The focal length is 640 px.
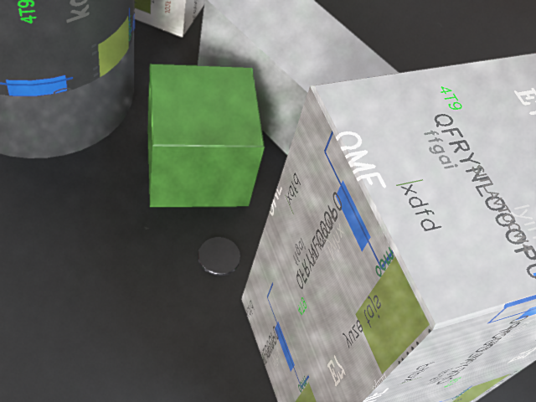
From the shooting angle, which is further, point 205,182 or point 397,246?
point 205,182

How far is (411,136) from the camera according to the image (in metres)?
0.156

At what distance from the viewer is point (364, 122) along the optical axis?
156mm

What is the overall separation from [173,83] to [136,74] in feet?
0.216

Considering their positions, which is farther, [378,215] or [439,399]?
[439,399]

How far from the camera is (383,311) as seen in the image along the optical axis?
147 millimetres

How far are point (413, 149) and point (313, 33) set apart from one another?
158 mm

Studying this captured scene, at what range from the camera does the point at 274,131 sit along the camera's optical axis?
1.017 feet

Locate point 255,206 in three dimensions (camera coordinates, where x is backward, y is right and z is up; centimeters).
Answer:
(-29.1, -0.6, -0.2)

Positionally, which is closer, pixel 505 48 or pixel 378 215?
pixel 378 215

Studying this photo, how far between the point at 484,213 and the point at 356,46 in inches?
6.61

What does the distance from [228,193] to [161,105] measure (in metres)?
0.048

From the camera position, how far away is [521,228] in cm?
14.6

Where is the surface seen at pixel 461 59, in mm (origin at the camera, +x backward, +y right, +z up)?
(-373, 112, 82)

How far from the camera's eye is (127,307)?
0.832 feet

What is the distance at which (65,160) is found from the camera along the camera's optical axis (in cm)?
28.7

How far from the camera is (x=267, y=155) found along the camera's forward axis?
0.309 m
